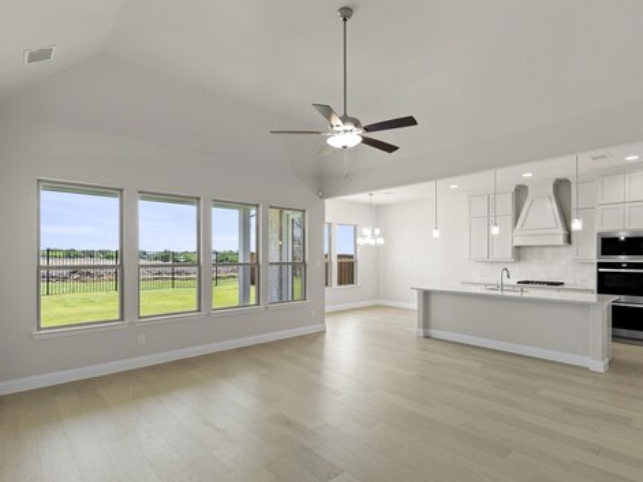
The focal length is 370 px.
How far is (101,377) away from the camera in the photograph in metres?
4.47

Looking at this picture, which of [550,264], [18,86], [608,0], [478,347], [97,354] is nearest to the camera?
[608,0]

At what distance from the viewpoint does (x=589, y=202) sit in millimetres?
6324

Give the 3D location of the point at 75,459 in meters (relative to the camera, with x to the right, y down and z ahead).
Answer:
(-1.74, 1.57, 2.67)

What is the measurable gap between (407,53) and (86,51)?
3.07 metres

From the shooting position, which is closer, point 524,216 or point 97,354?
point 97,354

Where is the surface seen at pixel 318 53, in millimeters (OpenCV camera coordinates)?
(-11, -1860, 3823)

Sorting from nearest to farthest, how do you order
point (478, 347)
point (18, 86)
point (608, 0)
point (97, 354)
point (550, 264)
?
1. point (608, 0)
2. point (18, 86)
3. point (97, 354)
4. point (478, 347)
5. point (550, 264)

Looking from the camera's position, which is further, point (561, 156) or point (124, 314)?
point (124, 314)

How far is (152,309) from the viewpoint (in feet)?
16.9

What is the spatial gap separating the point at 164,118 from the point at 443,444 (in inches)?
182

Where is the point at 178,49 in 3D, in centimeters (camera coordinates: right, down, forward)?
(-139, -187, 384)

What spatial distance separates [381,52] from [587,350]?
4279 mm

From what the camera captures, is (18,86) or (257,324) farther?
(257,324)

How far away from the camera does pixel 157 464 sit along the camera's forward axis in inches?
101

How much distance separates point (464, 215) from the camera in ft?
27.8

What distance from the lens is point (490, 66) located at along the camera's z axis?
387cm

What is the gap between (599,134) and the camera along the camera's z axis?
3736 millimetres

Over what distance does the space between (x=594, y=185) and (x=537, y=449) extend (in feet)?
17.9

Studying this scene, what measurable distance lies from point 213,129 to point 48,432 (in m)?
3.73

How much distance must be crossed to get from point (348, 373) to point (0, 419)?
3311 mm

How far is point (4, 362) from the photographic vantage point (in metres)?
3.99

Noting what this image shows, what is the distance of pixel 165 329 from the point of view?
510 cm
